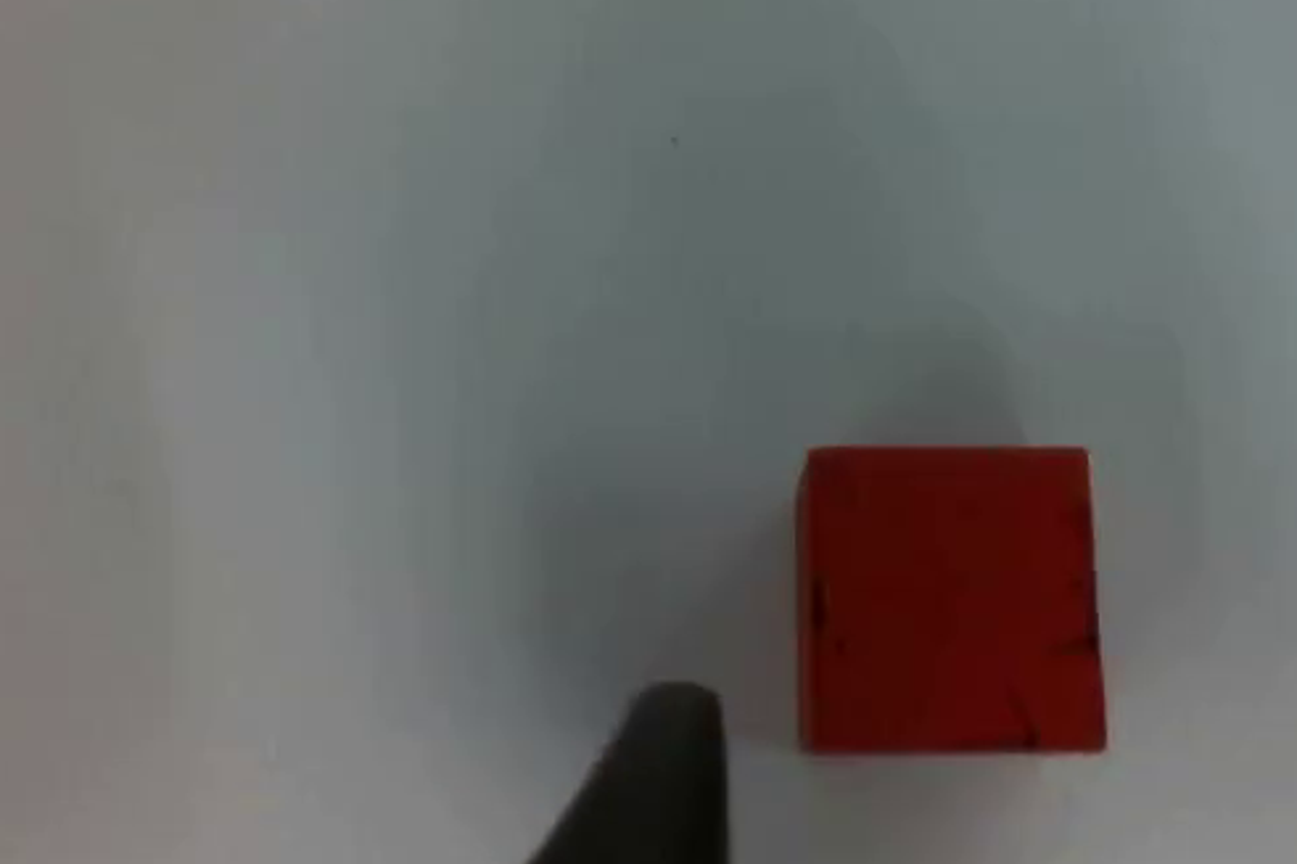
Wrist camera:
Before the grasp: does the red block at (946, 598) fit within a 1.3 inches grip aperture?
no
